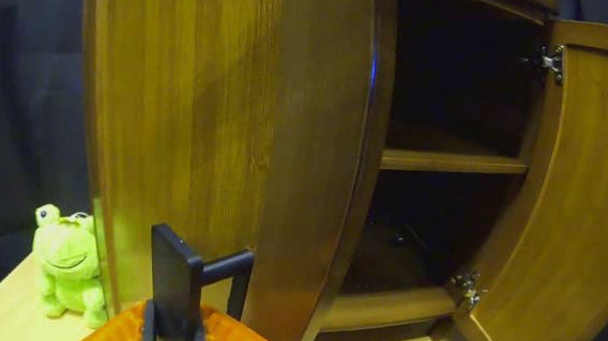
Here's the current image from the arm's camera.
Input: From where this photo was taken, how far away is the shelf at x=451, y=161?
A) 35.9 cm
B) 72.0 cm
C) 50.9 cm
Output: A
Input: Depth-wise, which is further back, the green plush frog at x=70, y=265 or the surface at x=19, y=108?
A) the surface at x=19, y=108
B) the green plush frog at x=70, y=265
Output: A
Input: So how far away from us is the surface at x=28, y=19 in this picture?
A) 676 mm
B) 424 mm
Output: B
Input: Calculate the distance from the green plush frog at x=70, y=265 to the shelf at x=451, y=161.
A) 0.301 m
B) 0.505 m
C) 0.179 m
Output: B
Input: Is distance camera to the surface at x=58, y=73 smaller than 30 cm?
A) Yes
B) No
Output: B
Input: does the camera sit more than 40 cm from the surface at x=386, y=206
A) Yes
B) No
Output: A
